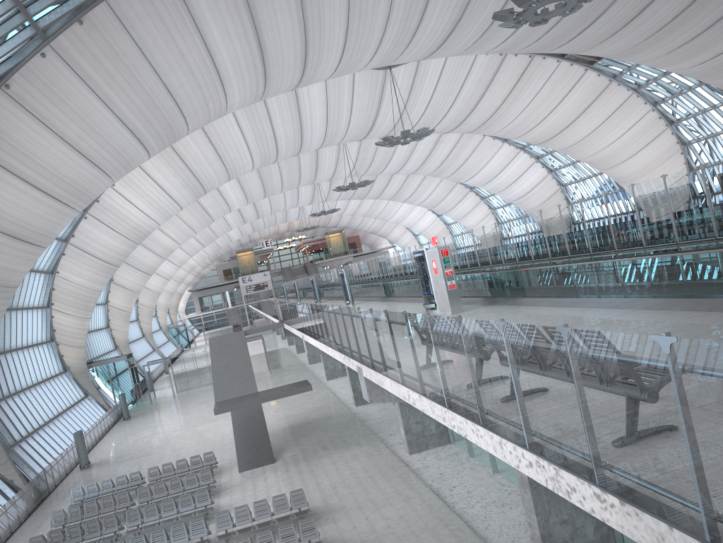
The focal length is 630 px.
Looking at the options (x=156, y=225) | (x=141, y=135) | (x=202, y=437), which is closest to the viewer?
(x=141, y=135)

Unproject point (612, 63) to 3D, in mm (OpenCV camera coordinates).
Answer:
(17518, -14462, 43698)

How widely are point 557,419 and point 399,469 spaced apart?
1705 centimetres

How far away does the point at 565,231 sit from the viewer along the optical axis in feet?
51.0

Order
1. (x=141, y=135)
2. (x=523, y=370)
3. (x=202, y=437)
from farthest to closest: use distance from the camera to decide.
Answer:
(x=202, y=437) → (x=141, y=135) → (x=523, y=370)

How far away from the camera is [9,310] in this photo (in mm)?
33567

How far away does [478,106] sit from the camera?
47.4 m

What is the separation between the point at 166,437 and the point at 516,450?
106 ft

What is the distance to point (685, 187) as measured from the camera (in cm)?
1131

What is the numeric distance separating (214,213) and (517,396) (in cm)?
6030

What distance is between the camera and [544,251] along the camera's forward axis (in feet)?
55.1

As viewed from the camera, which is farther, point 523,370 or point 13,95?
point 13,95

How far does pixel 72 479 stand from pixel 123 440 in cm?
669

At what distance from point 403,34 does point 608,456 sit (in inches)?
1115

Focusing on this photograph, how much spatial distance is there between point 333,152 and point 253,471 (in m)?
42.2

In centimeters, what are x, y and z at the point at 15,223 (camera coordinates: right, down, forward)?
(-1361, -190, 2461)

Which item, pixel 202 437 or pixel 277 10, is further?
pixel 202 437

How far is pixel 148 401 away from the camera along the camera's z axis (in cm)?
4831

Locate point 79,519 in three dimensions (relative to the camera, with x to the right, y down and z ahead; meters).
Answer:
(-9.56, 8.39, 21.23)

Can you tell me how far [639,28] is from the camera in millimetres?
32474

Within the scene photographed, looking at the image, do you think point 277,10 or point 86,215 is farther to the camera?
point 86,215

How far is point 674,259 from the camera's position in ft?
32.1

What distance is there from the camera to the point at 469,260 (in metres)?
22.1
